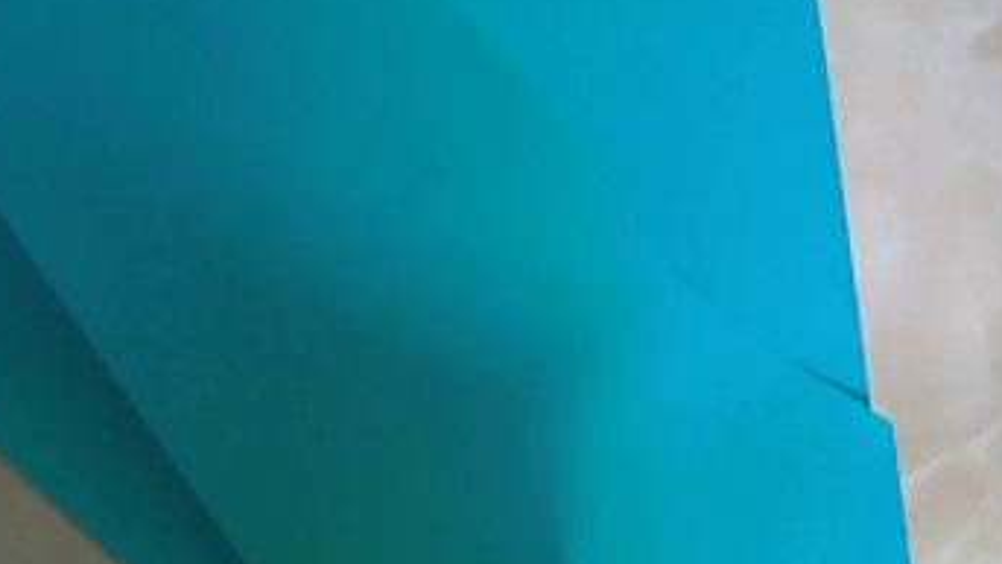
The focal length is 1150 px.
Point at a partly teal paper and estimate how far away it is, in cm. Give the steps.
Position in the image: (410, 346)
Edge pixels: (169, 449), (532, 97)
Span in pixels = √((532 − 169)² + (449 − 97)²) = 506 px
True span ≈ 3.5 cm
Depth = focal length × true span / span in pixels = 1150 × 3.5 / 506 = 8.0 cm
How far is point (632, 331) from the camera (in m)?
0.093
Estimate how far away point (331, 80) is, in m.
0.076
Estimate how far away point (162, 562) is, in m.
0.075
